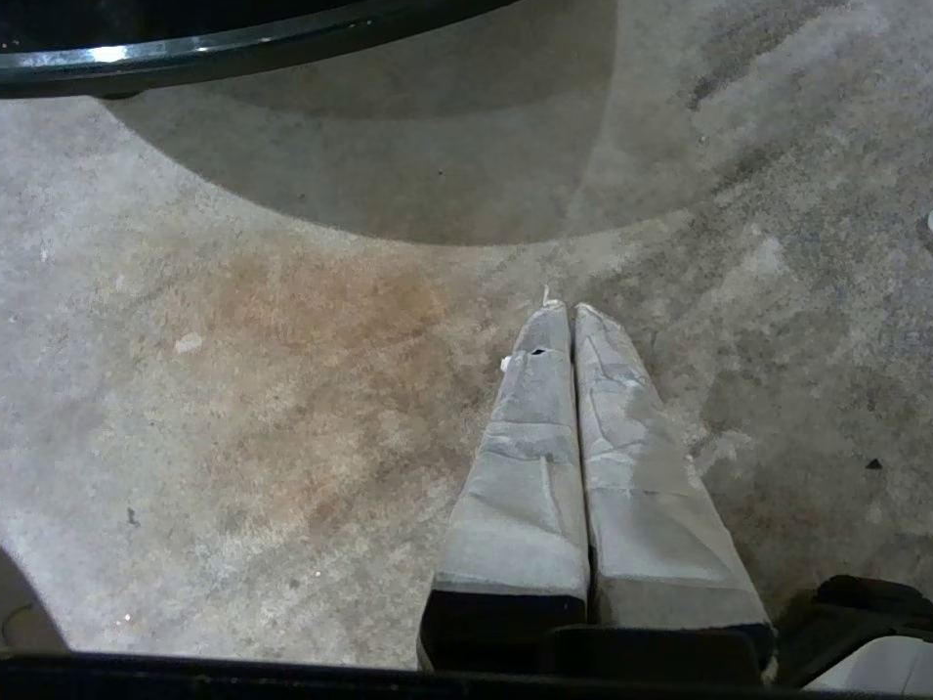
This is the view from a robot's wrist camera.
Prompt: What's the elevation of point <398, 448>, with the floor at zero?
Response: 0.0 centimetres

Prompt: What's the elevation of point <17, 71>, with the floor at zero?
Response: 42.6 centimetres

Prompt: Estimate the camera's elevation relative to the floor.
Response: 61.1 centimetres

